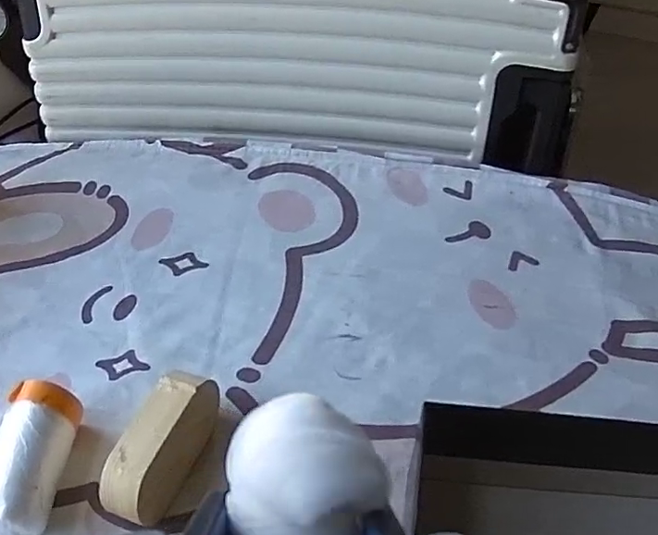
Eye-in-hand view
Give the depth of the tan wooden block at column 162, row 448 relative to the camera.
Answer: 33.4 cm
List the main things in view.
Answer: White rounded object, tan block, orange-capped container, black open box, patterned cloth, white ridged panel
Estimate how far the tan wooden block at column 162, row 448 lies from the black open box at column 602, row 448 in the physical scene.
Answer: 22.7 cm
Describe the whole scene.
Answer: A table is covered with a pale cloth printed with cartoon faces, pink cheeks and brown outlines. Along the near side are a white container with an orange top, a tan block, a rounded white object at the gripper and an open black box. A white ridged object with dark corner parts stands beyond the table's far edge.
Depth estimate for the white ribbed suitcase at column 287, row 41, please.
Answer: 54.4 cm
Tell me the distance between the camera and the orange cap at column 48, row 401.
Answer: 36.0 cm
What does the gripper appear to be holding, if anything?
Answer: It appears to be holding a rounded white object between its jaws.
